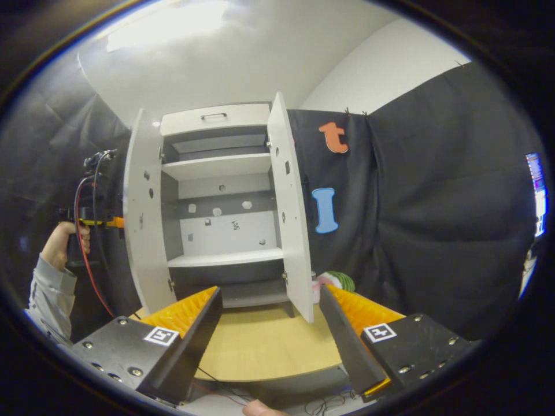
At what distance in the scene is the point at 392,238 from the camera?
1.047 metres

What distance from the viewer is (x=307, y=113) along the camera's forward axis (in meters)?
1.150

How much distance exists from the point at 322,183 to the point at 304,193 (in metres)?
0.140

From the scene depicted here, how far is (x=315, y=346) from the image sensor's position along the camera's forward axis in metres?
0.450

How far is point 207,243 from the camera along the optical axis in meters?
0.922

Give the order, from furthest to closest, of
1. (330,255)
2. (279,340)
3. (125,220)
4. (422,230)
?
(330,255), (422,230), (279,340), (125,220)

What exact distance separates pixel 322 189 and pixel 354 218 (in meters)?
0.298

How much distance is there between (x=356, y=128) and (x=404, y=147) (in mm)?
386

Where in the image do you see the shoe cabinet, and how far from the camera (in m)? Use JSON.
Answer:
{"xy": [219, 196], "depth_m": 0.952}

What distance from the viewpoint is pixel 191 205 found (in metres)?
0.908

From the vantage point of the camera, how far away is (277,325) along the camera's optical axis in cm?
60.2

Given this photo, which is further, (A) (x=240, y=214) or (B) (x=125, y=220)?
(A) (x=240, y=214)

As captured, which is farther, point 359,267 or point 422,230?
point 359,267

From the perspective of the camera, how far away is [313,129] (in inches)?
44.69

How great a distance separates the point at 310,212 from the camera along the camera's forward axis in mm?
1126

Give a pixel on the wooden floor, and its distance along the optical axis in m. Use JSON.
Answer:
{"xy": [262, 341], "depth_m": 0.496}

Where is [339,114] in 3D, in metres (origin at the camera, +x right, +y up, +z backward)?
(0.468, 0.791, -1.159)

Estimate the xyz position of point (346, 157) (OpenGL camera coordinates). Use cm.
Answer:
(46.6, 38.9, -115.4)

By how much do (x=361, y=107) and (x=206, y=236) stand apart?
1.663 m
